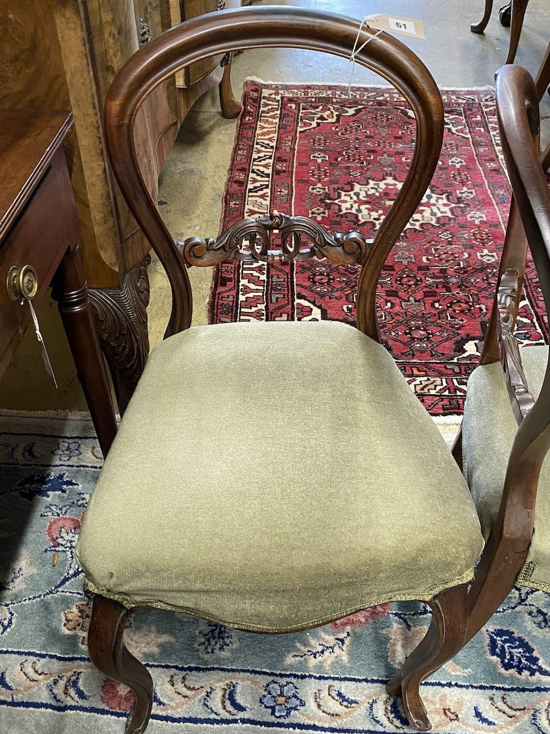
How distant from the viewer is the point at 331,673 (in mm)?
1212

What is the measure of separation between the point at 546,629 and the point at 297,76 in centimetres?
247

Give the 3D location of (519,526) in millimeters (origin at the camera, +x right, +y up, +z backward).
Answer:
(298, -194, -855)

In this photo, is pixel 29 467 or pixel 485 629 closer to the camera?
pixel 485 629

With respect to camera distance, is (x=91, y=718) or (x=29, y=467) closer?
(x=91, y=718)

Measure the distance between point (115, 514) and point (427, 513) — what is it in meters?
0.39

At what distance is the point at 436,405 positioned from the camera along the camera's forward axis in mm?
1677

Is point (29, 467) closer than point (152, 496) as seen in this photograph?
No

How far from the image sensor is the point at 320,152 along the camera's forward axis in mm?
2551

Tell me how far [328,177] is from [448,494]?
174 cm

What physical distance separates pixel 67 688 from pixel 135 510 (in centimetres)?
52

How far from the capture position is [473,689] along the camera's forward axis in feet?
3.91

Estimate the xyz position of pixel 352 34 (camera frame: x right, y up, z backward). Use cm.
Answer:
(10, 43, -91)

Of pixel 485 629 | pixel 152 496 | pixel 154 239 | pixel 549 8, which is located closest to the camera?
pixel 152 496

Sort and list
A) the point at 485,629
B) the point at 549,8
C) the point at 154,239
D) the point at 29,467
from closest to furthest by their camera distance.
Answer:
1. the point at 154,239
2. the point at 485,629
3. the point at 29,467
4. the point at 549,8

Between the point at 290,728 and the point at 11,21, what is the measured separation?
121 centimetres

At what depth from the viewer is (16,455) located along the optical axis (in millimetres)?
1542

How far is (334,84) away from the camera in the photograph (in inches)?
115

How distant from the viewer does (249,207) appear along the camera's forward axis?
229 centimetres

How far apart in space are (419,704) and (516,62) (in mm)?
2765

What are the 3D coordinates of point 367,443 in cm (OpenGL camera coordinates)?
(12, -10, -94)

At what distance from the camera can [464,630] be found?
951 mm

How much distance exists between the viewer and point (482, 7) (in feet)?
11.8
